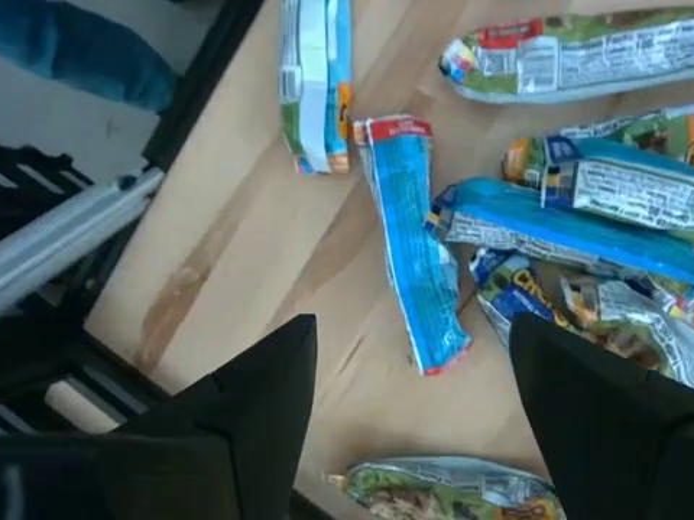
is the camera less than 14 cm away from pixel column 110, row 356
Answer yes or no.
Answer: no
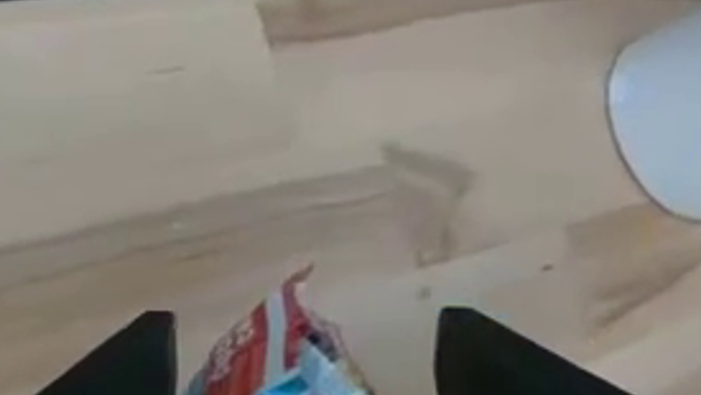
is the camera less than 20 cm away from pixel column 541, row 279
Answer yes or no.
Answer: no
